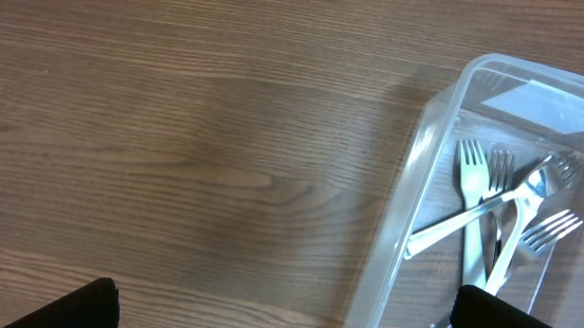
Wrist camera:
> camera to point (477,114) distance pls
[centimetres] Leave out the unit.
32.7
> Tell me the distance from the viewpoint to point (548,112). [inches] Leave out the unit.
11.0
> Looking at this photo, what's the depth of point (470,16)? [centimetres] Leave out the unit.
33.3
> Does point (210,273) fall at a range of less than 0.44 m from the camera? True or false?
true
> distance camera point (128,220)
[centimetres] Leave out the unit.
33.4
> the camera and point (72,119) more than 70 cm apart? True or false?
false
